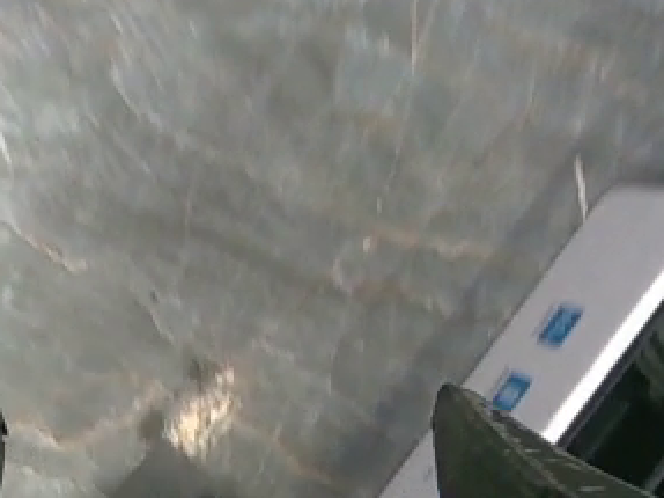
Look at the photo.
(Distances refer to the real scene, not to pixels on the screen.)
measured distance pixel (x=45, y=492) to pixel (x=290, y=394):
9.3 centimeters
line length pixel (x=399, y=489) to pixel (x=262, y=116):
14.4 centimeters
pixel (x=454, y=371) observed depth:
34.6 centimeters
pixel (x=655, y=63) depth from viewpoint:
35.8 centimeters
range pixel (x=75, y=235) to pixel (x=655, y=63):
22.4 centimeters
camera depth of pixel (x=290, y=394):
32.6 centimeters
